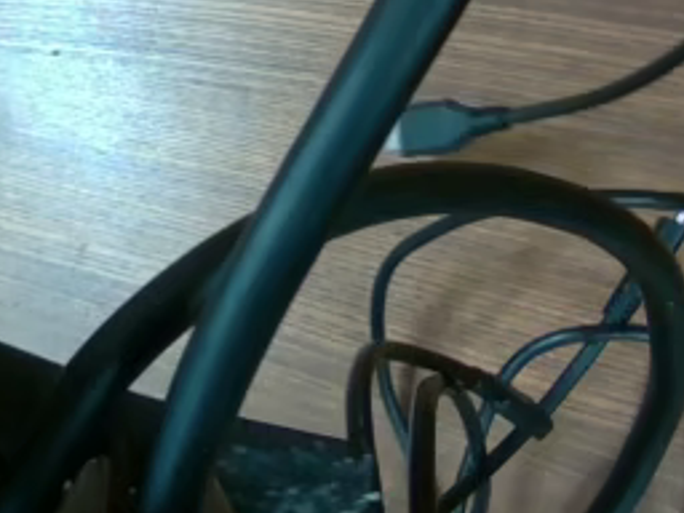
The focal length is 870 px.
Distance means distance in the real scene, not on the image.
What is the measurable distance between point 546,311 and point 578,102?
8.2cm

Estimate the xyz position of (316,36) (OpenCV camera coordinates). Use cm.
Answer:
(-1.2, -9.7, 38.4)

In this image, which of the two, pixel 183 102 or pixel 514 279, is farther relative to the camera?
pixel 183 102

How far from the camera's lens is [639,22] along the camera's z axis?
0.355m

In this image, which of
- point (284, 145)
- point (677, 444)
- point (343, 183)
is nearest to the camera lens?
point (343, 183)

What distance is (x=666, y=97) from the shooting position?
354 mm

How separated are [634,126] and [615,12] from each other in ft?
0.149

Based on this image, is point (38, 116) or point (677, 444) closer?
point (677, 444)

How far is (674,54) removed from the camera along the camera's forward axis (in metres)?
0.352

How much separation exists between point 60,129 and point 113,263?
0.074m

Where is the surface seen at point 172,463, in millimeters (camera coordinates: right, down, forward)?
(-15, 18, 76)

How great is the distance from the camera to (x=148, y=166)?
40.3cm

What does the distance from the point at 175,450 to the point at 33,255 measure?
0.370 metres

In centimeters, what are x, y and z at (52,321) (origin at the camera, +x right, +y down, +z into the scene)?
(-14.3, 3.3, 41.5)

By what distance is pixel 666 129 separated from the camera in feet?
1.162

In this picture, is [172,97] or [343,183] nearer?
[343,183]

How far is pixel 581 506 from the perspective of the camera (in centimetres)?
36.3

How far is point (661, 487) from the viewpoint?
358 millimetres

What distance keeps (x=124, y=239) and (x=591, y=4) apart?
22.4 centimetres

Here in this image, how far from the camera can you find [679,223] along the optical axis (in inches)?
13.84

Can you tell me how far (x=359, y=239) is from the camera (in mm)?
379

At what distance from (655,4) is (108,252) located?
0.833 feet

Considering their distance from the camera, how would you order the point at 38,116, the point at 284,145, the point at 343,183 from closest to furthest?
1. the point at 343,183
2. the point at 284,145
3. the point at 38,116
